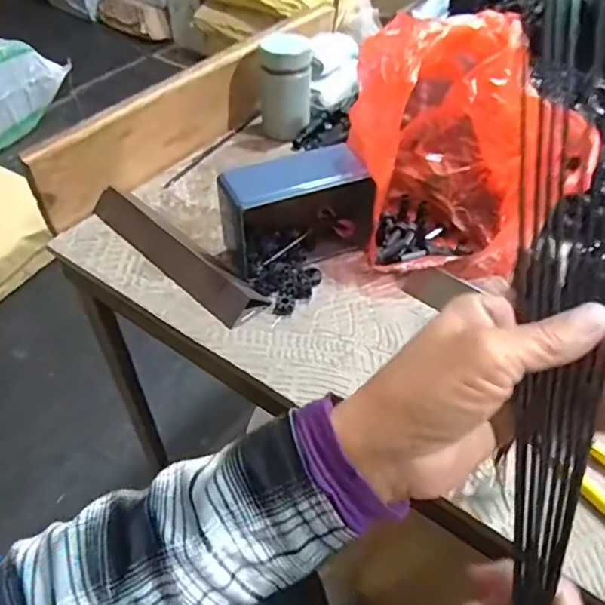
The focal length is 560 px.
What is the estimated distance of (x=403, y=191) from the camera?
63.2cm

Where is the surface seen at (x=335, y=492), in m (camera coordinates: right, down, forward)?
(0.013, 0.075, 0.222)

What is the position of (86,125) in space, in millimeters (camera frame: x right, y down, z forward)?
(-232, -190, 606)

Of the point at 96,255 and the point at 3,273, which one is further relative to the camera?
the point at 3,273

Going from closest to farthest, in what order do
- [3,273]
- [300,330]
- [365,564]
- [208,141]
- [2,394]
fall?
[300,330]
[208,141]
[365,564]
[2,394]
[3,273]

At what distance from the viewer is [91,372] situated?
1562 millimetres

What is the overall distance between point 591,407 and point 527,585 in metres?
0.085

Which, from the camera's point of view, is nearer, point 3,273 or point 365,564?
point 365,564

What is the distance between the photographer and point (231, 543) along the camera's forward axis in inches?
9.10

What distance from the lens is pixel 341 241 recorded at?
0.615m

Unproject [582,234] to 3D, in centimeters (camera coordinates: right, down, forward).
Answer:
(30.6, -7.4, 61.7)

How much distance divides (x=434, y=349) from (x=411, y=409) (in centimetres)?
2.6

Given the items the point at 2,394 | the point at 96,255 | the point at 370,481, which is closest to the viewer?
the point at 370,481

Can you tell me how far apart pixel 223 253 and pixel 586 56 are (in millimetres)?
698

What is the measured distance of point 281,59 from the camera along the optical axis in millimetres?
706

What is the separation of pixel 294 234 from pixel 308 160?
3.25 inches

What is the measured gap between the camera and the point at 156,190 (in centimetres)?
69.1

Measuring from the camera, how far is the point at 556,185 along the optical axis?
1.877ft

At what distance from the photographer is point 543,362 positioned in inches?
8.60

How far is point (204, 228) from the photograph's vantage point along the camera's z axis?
2.071ft

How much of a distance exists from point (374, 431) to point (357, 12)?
2.813 ft

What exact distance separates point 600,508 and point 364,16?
787 mm

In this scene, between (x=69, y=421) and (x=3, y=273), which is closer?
(x=69, y=421)
